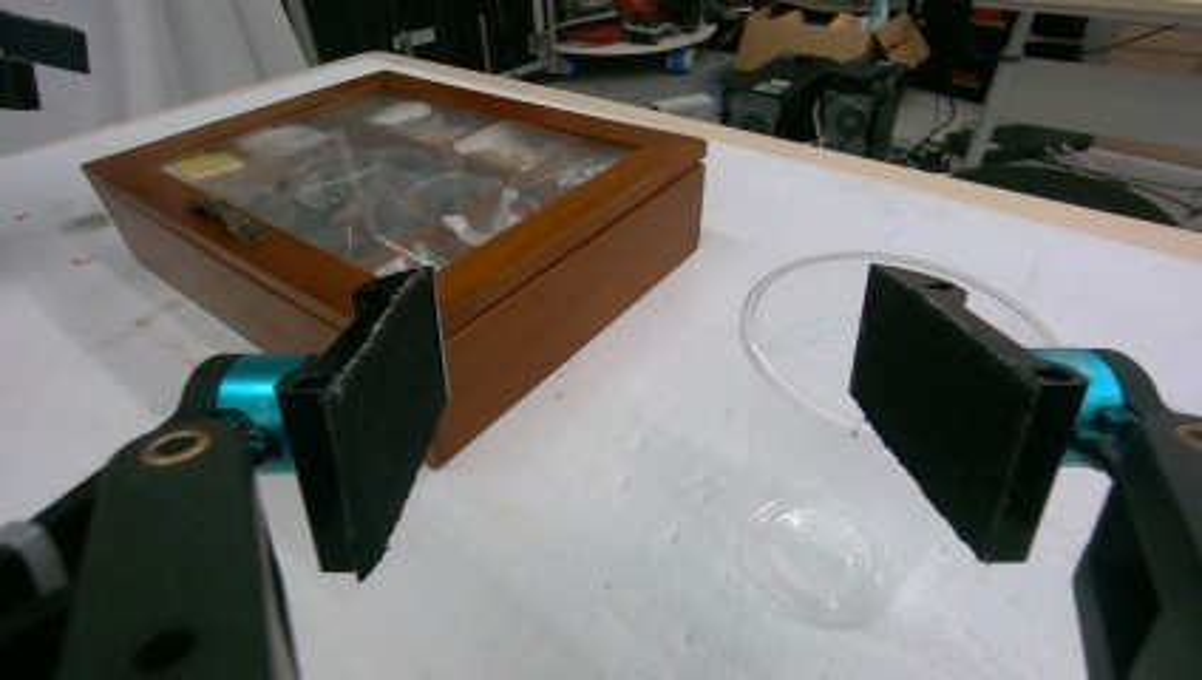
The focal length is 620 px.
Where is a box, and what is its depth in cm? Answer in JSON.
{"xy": [389, 174], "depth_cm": 31.5}
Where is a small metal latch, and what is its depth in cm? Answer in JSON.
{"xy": [211, 205], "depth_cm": 26.6}
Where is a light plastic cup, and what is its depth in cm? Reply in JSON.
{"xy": [846, 528], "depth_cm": 20.3}
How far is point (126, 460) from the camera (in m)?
0.06
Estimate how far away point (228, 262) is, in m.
0.25
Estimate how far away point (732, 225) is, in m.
0.37
